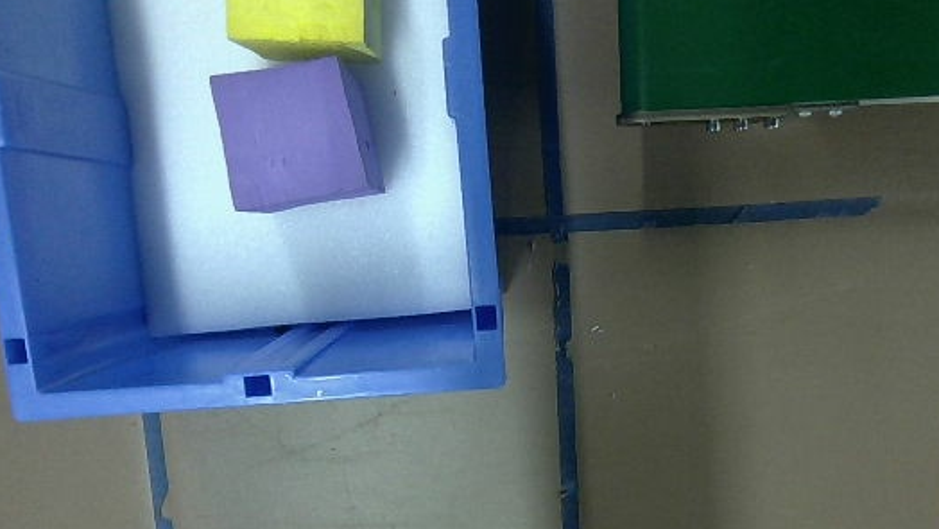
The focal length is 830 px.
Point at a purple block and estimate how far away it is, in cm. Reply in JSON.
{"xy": [294, 121], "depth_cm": 36.7}
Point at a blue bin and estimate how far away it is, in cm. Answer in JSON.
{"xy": [47, 115], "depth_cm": 35.4}
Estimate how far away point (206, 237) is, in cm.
43.3
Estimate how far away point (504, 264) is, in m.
0.47
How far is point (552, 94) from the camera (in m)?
0.46
